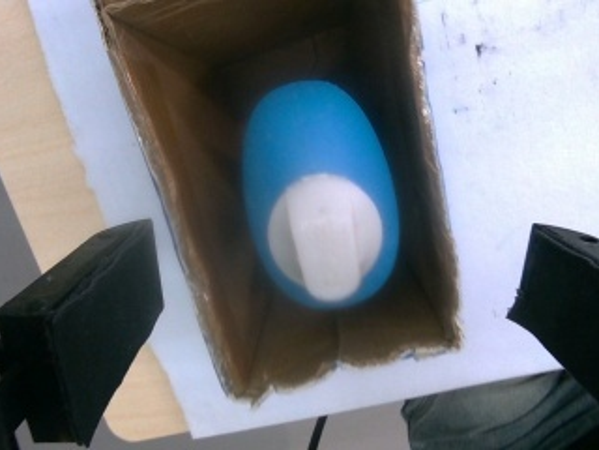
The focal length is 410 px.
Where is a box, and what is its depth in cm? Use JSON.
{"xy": [203, 51], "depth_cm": 22.0}
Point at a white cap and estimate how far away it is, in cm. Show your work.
Position in the image: (326, 225)
Opposite edges: (279, 198), (370, 267)
Apparent span = √((370 - 279)² + (267 - 198)²) = 114 px
Actual span ≈ 3.2 cm
Distance from the camera = focal length × actual span / apparent span = 410 × 3.2 / 114 = 11.5 cm
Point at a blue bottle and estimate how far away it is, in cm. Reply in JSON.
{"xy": [319, 184], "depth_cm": 11.4}
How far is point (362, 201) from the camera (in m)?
0.113
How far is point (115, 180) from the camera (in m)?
0.324
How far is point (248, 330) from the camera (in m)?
0.195
